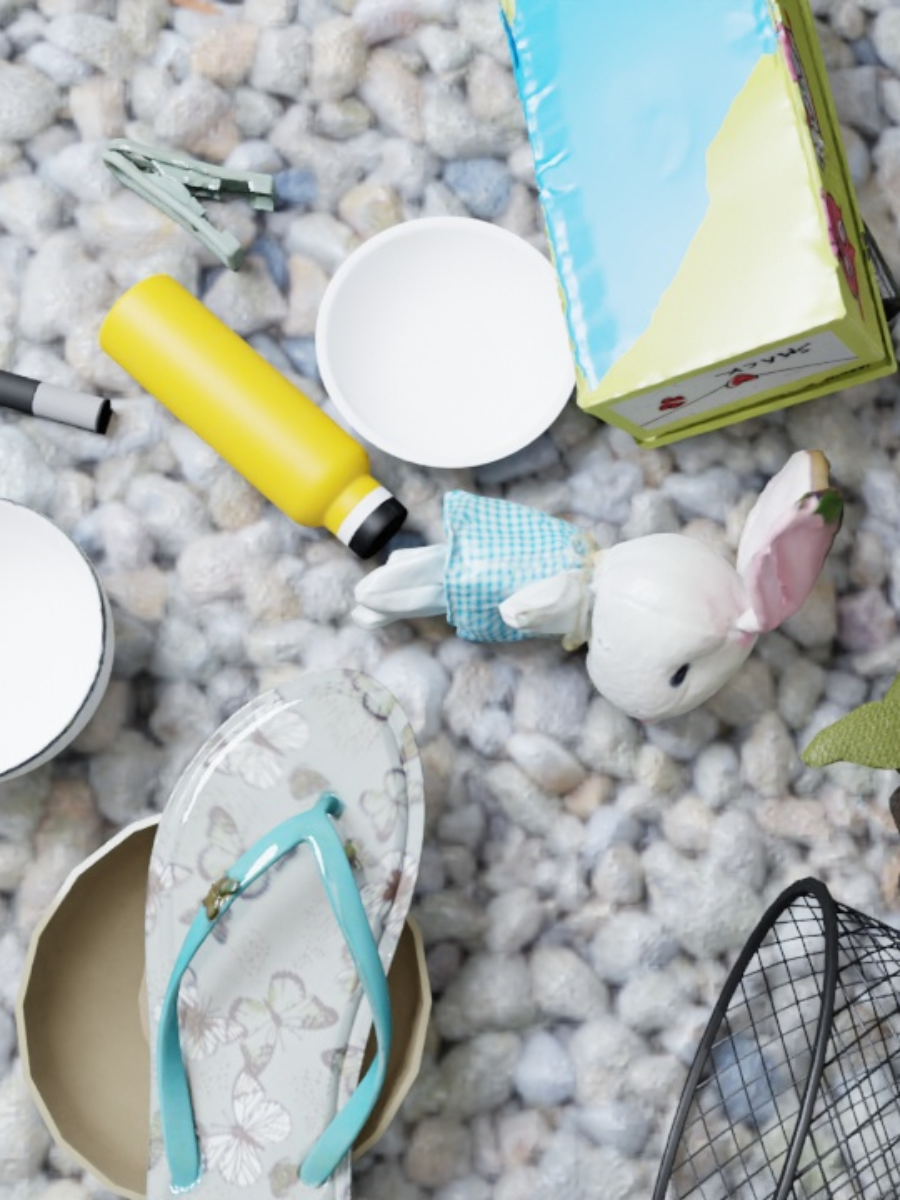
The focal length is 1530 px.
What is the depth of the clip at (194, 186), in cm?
67.0
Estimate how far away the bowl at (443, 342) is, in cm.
65.8
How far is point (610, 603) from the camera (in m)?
0.569
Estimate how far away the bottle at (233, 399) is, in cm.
64.3
